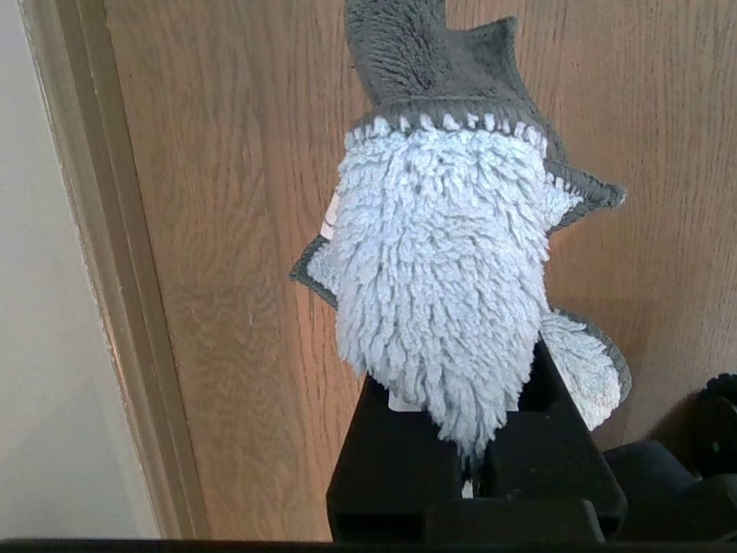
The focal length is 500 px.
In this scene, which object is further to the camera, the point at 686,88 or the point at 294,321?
the point at 294,321

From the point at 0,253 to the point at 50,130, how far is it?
0.098 m

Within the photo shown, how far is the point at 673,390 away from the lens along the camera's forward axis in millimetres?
513

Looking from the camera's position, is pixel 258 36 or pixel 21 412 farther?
pixel 258 36

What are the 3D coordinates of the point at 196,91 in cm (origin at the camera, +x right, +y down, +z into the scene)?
(-14.3, -15.4, 43.3)

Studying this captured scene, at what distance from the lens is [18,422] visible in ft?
1.196

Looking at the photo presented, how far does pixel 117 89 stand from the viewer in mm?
431

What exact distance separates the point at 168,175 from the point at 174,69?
90 mm

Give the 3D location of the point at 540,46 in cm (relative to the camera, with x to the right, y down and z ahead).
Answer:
(13.9, -18.6, 39.9)

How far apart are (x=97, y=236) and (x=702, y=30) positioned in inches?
20.23

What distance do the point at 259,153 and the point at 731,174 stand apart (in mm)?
419

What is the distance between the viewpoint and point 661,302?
1.563 ft

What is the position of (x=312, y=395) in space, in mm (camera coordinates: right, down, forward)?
(-61, 131, 551)

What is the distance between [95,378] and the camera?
1.458ft

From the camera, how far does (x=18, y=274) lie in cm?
35.8

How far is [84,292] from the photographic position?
16.76 inches

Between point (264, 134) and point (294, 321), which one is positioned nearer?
point (264, 134)

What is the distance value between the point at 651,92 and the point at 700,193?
0.342ft

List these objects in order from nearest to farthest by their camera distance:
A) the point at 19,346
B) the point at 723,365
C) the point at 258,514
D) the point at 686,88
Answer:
the point at 19,346
the point at 686,88
the point at 723,365
the point at 258,514

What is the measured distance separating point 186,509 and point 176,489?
43 millimetres

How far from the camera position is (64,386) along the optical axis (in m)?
0.409

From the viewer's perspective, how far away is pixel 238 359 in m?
0.539

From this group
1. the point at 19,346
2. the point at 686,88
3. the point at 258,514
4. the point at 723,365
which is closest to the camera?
the point at 19,346
